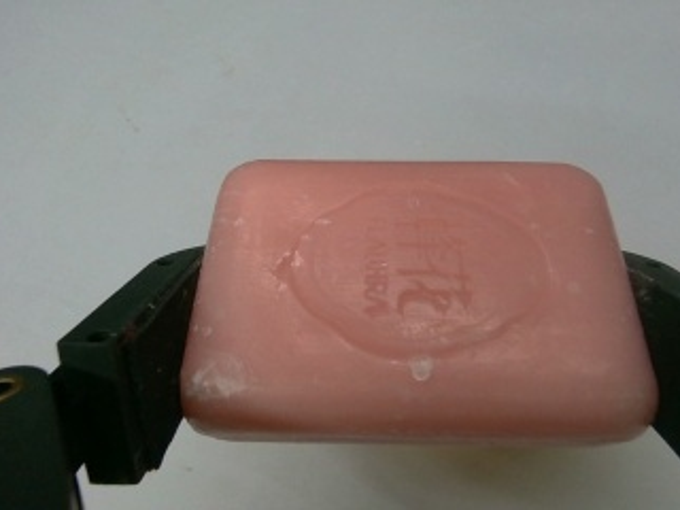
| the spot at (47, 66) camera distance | 36.5 cm. |
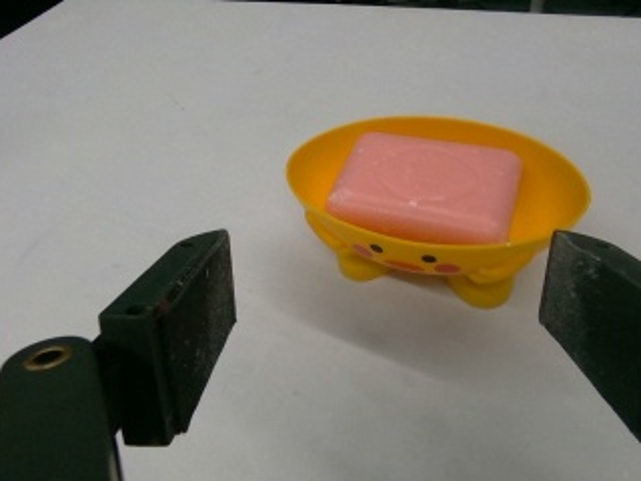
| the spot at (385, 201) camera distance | 17.8 cm. |
